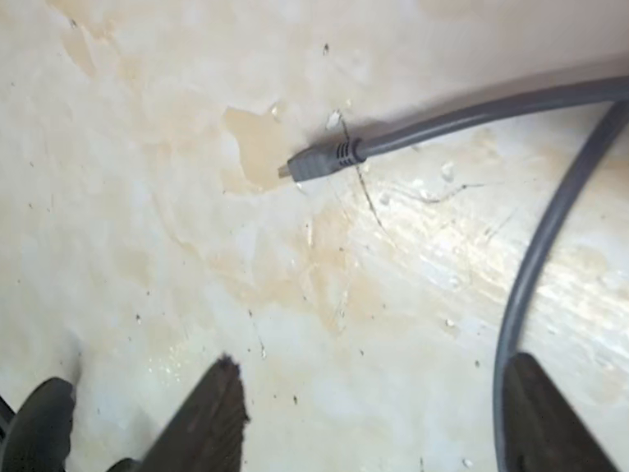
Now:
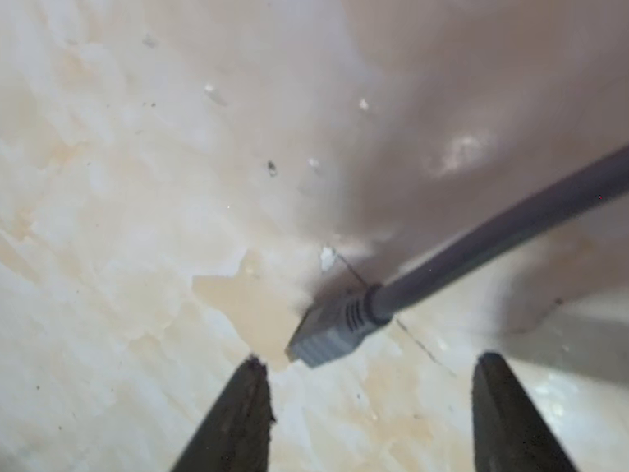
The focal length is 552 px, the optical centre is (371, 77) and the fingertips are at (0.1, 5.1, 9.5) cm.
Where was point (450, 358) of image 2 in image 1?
[384, 211]
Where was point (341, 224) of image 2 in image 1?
[354, 99]
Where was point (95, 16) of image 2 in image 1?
out of view
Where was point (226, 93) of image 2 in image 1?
out of view
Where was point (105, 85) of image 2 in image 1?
out of view
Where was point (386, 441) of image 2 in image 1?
[310, 265]
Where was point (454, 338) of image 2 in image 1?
[392, 196]
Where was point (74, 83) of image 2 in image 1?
out of view
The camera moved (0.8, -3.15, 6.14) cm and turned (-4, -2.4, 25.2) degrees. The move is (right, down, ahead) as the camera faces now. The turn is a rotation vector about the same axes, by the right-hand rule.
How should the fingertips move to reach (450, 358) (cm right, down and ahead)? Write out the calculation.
Same point in image 1: (384, 211)
Lens distortion: small
Corrected for the turn = (384, 211) rotated by (4, 2.4, -25.2) degrees = (453, 149)
Parallax in y = 149 - 358 = -209 px
Pixels from centre = 149 - 77 = 72 px
Depth = (focal length * move down - pixels from centre * move ahead) / parallax = (552 * (-3.15) - 72 * 6.14) / (-209) = (-1738.8 - 442.08) / (-209) = -2180.88 / (-209) = 10.4 cm
Right of the camera: about 1.5 cm
Down from the camera: about 5.0 cm
From the fingertips = (right, down, depth) - fingertips = (1.5, 5.0, 10.4) - (0.1, 5.1, 9.5) = (1.4, -0.1, 0.9) cm
If I closed now, would that point be between the fingertips? maybe
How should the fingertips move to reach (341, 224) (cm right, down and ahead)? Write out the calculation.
Same point in image 1: (354, 99)
Lens distortion: small
Corrected for the turn = (354, 99) rotated by (4, 2.4, -25.2) degrees = (379, 62)
Parallax in y = 62 - 224 = -162 px
Pixels from centre = 62 - 77 = -15 px
Depth = (focal length * move down - pixels from centre * move ahead) / parallax = (552 * (-3.15) - (-15) * 6.14) / (-162) = (-1738.8 - (-92.1)) / (-162) = -1646.7 / (-162) = 10.2 cm
Right of the camera: about -0.6 cm
Down from the camera: about 2.5 cm
From the fingertips = (right, down, depth) - fingertips = (-0.6, 2.5, 10.2) - (0.1, 5.1, 9.5) = (-0.7, -2.6, 0.7) cm
If I closed now, would that point be between the fingertips? no
